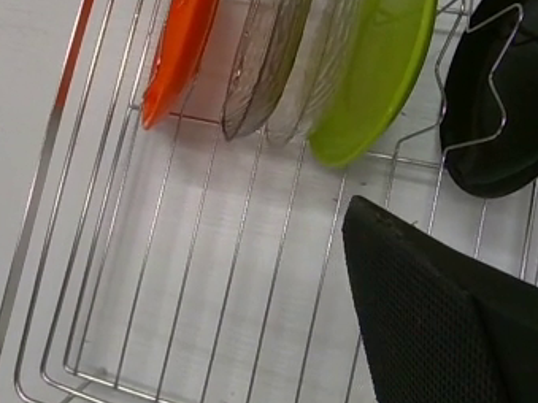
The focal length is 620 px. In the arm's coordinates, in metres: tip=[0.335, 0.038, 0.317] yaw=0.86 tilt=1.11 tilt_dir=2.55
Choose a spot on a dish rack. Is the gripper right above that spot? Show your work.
Dish rack: pixel (176, 346)
Going straight down, the gripper lands at: (274, 252)
Error right in the picture ≈ -0.072 m
Error up in the picture ≈ -0.066 m
Picture right, in the arm's axes = (cos(yaw), sin(yaw)) = (cos(0.86), sin(0.86)) = (0.652, 0.758)
Picture up, in the arm's axes = (-sin(yaw), cos(yaw)) = (-0.758, 0.652)
Move = error right · picture right + error up · picture up = -0.072 · (0.652, 0.758) + (-0.066) · (-0.758, 0.652) = (0.003, -0.098) m
Goal = tip + move = (0.335, 0.038) + (0.003, -0.098) = (0.338, -0.060) m
Distance to move = √(0.003² + (-0.098)²) = 0.098 m
Lined up (within 0.02 m)? 0.098 ≥ 0.02, so no
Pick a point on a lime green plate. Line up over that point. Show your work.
Lime green plate: pixel (392, 35)
Going straight down, the gripper lands at: (274, 252)
Error right in the picture ≈ 0.076 m
Error up in the picture ≈ 0.112 m
Picture right, in the arm's axes = (cos(yaw), sin(yaw)) = (cos(0.86), sin(0.86)) = (0.652, 0.758)
Picture up, in the arm's axes = (-sin(yaw), cos(yaw)) = (-0.758, 0.652)
Move = error right · picture right + error up · picture up = 0.076 · (0.652, 0.758) + 0.112 · (-0.758, 0.652) = (-0.035, 0.131) m
Goal = tip + move = (0.335, 0.038) + (-0.035, 0.131) = (0.300, 0.169) m
Distance to move = √((-0.035)² + 0.131²) = 0.136 m
Lined up before moving (within 0.02 m)? 0.136 ≥ 0.02, so no
